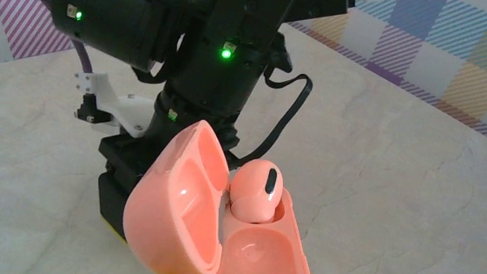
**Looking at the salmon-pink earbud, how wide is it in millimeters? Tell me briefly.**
The salmon-pink earbud: about 14 mm.

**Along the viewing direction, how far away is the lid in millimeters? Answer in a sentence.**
I'd say 56 mm.

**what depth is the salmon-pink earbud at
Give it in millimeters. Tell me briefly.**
Depth: 92 mm.

